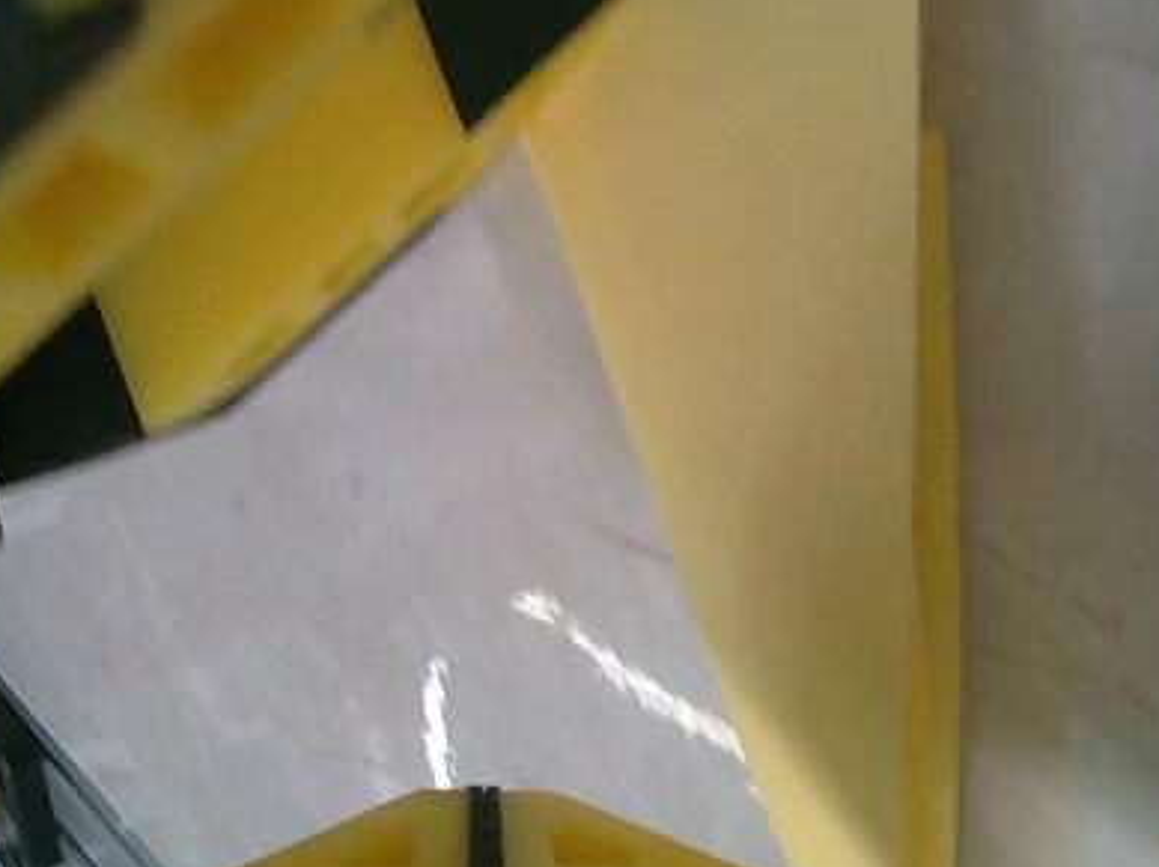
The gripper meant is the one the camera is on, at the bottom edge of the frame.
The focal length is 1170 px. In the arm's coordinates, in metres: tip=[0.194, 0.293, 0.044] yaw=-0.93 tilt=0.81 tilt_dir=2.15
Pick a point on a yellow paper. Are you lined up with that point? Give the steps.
Yellow paper: pixel (725, 159)
Going straight down, the gripper lands at: (746, 664)
Gap right in the image ≈ -0.008 m
Gap up in the image ≈ 0.048 m
Image right, in the arm's axes = (cos(yaw), sin(yaw)) = (cos(-0.93), sin(-0.93)) = (0.598, -0.802)
Image up, in the arm's axes = (-sin(yaw), cos(yaw)) = (0.802, 0.598)
Move = gap right × image right + gap up × image up = -0.008 × (0.598, -0.802) + 0.048 × (0.802, 0.598) = (0.034, 0.035) m
Goal = tip + move = (0.194, 0.293) + (0.034, 0.035) = (0.228, 0.328) m
Distance to move = √(0.034² + 0.035²) = 0.049 m
Lined up (within 0.02 m)? 0.049 ≥ 0.02, so no
